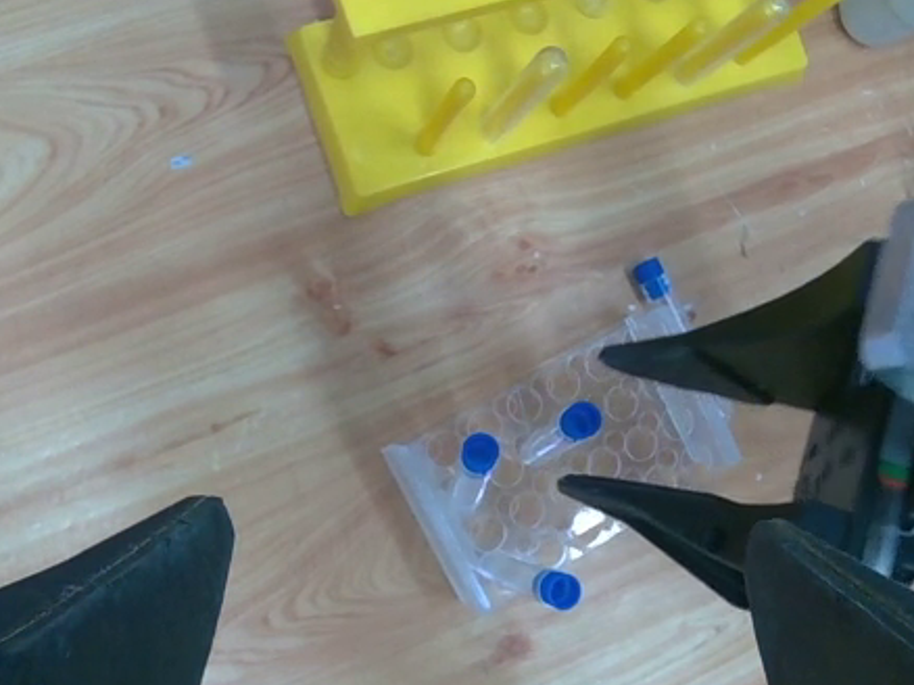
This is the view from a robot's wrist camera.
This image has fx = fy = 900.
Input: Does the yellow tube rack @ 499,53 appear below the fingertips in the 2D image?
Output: Nope.
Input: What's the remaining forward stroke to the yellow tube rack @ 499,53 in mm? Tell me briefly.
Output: 283 mm more.
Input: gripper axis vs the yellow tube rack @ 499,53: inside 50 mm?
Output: nope
